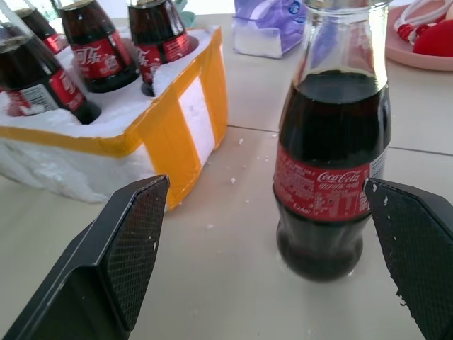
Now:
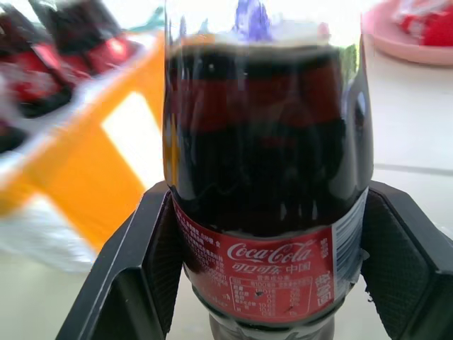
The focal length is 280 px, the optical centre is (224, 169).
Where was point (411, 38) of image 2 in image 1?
[408, 45]
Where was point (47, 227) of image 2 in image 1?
[140, 169]
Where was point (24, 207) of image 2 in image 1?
[133, 152]
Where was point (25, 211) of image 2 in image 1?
[133, 154]
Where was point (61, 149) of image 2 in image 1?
[156, 114]
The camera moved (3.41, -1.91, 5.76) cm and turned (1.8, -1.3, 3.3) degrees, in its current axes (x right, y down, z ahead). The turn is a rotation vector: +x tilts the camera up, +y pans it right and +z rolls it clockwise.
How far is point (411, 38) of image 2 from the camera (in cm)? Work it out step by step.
Match in image 1: (408, 45)
Lens distortion: small
With the camera's turn undone = (408, 45) rotated by (-1.8, 1.3, -3.3) degrees = (407, 43)
Parallax in y = 43 − 38 = 5 px, too small to triangulate
Depth by eye ≈ 31.3 cm
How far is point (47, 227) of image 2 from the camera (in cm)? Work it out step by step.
Match in image 1: (140, 169)
Lens distortion: small
With the camera's turn undone = (140, 169) rotated by (-1.8, 1.3, -3.3) degrees = (147, 182)
Parallax in x = 147 − 47 = 100 px
Pixels from centre = 147 − 224 = -77 px
Depth = (focal length × move right − pixels from centre × move ahead) ÷ parallax = (280 × 3.41 − (-77) × 5.76) ÷ 100 = (954.8 − (-443.52)) ÷ 100 = 1398.32 ÷ 100 = 14.0 cm
